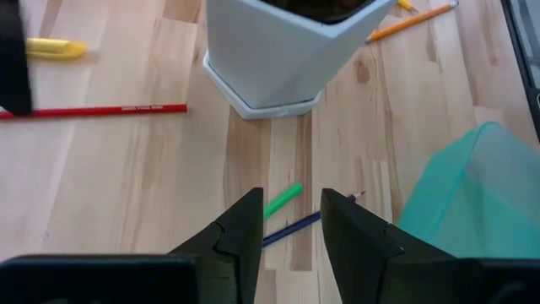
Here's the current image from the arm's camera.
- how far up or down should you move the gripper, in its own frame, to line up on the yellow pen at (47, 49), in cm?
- 6.1 centimetres up.
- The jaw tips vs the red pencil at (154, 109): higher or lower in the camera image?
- Lower.
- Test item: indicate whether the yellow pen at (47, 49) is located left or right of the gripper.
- Left.
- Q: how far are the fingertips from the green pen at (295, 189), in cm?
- 15.3 centimetres.
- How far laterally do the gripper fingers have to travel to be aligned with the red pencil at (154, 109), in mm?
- 122 millimetres left.
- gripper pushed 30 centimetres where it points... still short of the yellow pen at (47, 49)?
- Nope.
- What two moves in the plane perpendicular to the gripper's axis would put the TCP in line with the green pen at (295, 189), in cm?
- 1.2 centimetres right, then 6.5 centimetres down.
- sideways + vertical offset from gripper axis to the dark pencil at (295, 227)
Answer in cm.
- 1.2 centimetres right, then 9.6 centimetres down.
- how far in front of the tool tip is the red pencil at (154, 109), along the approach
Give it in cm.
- 16.1 centimetres.
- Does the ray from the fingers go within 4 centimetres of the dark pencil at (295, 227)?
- Nope.
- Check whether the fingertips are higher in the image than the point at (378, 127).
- Nope.
